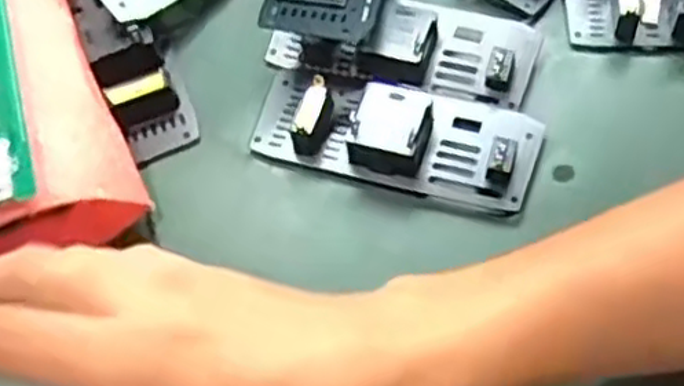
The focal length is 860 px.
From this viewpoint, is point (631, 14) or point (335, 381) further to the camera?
point (631, 14)

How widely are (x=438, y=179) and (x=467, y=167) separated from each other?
0.016 metres

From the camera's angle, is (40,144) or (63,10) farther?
(63,10)

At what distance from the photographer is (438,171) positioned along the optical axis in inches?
16.47

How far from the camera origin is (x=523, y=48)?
1.468ft

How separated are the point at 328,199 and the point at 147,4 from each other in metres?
0.144

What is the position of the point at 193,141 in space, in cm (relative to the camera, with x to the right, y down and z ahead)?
(-7.5, -2.7, 44.4)

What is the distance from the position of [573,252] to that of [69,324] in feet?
0.559

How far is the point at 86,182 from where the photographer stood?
394 mm

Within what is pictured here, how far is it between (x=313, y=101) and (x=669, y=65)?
0.626ft

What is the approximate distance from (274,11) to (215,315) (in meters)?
0.197

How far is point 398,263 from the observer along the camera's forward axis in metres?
0.414

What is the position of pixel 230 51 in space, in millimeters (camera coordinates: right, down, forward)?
(-62, -78, 478)

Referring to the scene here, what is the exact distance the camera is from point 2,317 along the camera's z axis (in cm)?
26.0

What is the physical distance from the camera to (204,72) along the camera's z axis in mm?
467

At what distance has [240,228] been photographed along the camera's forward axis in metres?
0.426

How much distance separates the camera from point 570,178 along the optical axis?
413 mm

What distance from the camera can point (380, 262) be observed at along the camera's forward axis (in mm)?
415

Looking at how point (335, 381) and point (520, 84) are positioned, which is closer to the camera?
point (335, 381)

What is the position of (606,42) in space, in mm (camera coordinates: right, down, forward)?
(143, -81, 452)

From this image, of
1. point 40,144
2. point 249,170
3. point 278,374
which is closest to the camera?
point 278,374

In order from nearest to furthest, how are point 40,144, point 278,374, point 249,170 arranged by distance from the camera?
point 278,374 < point 40,144 < point 249,170

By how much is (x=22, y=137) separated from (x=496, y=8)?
0.252m
